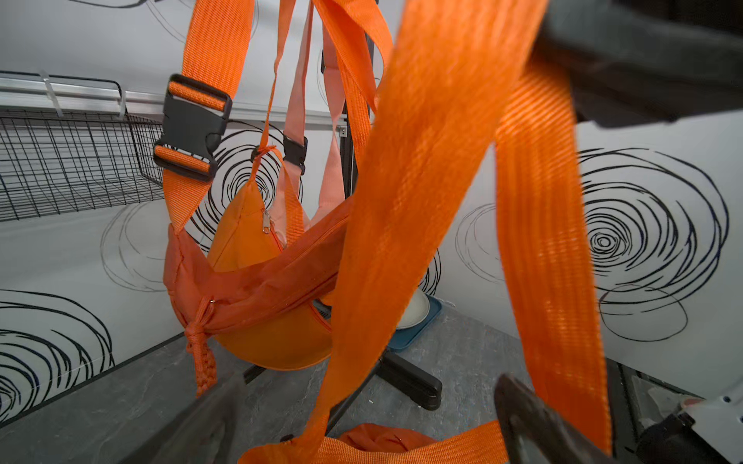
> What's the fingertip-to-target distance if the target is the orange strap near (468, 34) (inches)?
roughly 4.0 in
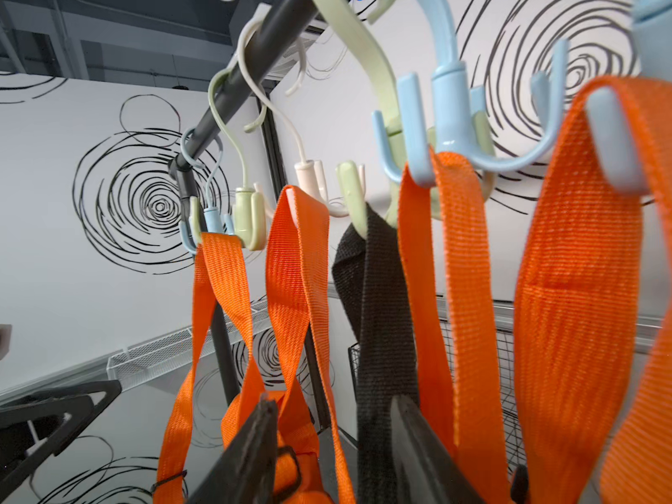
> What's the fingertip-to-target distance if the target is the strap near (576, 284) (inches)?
roughly 3.8 in
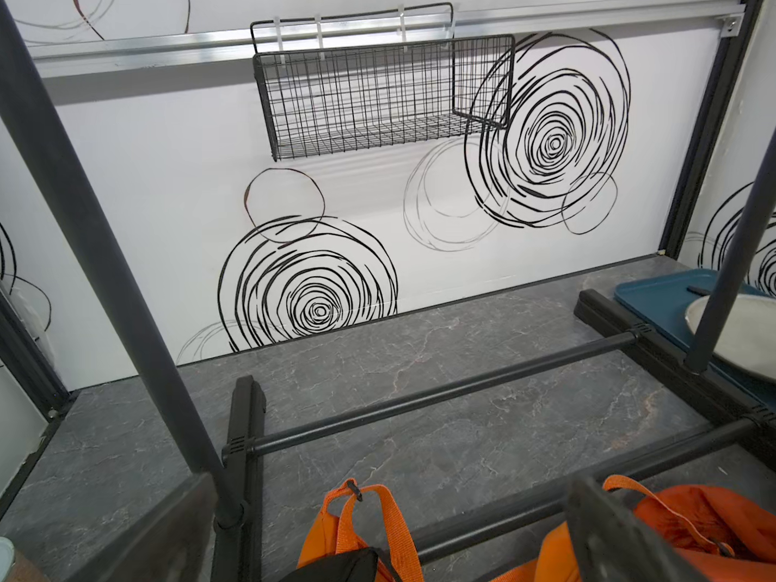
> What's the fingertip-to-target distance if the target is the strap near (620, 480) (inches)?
roughly 13.1 in
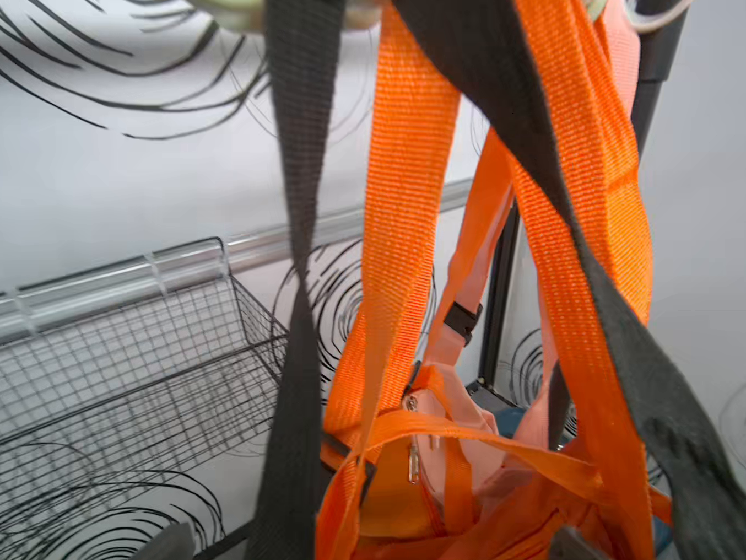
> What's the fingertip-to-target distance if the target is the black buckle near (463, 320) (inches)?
roughly 11.1 in
